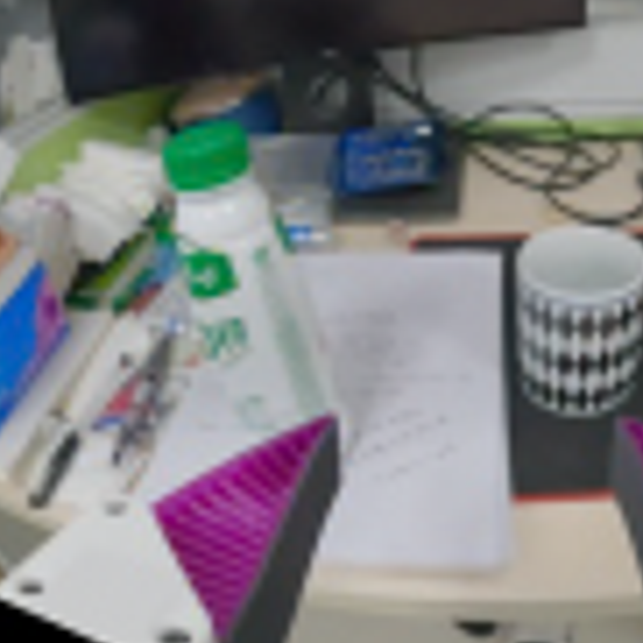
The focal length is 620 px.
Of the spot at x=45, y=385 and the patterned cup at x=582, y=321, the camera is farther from the spot at x=45, y=385.
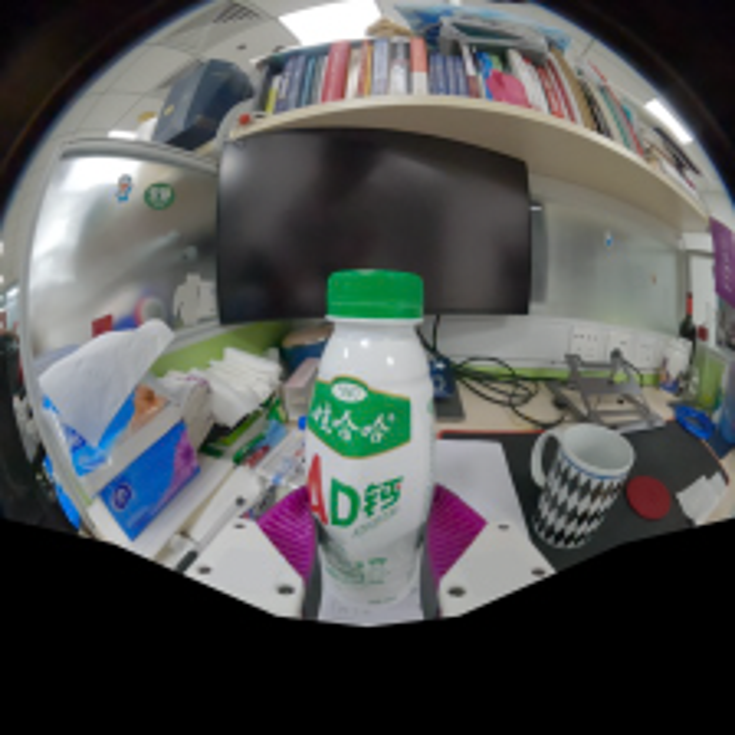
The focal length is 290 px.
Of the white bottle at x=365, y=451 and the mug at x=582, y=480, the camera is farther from the mug.
